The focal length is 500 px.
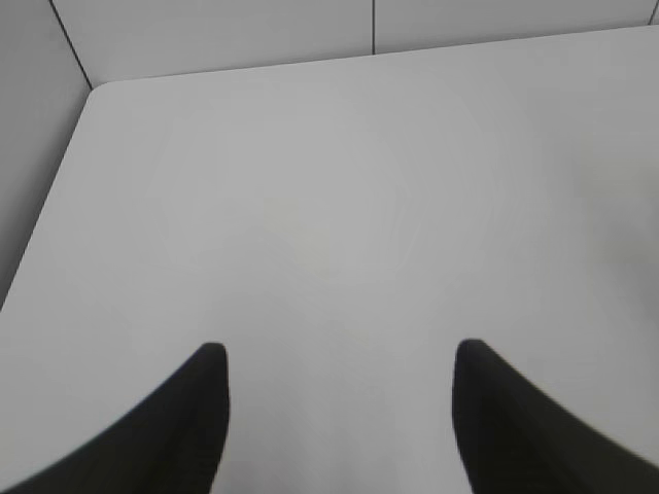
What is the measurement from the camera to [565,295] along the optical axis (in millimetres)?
402

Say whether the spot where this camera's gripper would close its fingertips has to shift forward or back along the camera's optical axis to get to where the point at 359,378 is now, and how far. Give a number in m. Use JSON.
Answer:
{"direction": "forward", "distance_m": 0.249}

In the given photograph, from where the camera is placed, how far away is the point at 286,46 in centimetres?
68.5

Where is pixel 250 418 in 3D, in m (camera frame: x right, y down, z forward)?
(-0.055, 0.131, 0.355)

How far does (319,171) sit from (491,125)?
19.9 cm

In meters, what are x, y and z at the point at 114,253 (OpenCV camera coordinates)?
(-0.201, 0.022, 0.476)

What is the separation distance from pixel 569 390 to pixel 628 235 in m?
0.17

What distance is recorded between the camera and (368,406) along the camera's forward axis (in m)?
0.35

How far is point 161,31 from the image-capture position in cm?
66.1

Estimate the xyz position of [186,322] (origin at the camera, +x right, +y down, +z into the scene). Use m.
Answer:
(-0.117, 0.075, 0.416)

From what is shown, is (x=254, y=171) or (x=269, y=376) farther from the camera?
(x=254, y=171)

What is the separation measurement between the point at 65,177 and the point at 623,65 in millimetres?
665

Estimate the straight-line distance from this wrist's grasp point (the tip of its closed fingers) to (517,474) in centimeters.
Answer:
4.5

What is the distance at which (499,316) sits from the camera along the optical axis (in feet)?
1.29

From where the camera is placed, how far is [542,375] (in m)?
0.36

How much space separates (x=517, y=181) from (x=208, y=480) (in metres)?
0.46

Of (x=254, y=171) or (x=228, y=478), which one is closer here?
(x=228, y=478)

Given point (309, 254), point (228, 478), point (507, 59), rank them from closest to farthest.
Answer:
point (228, 478), point (309, 254), point (507, 59)

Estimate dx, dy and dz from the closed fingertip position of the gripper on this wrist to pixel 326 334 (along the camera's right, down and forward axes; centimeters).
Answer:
(-0.5, 4.6, 27.6)

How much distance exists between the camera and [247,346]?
395 millimetres

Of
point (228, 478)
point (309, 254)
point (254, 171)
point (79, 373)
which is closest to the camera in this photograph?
point (228, 478)

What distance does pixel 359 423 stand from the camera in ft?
1.13

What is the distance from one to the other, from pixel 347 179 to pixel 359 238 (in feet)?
0.27

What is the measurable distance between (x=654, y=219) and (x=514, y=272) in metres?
0.14

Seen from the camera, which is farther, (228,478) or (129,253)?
(129,253)

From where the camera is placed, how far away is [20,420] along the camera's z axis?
1.212 feet

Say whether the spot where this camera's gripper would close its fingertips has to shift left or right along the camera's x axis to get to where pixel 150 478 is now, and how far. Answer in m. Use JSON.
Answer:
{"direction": "left", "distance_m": 0.028}
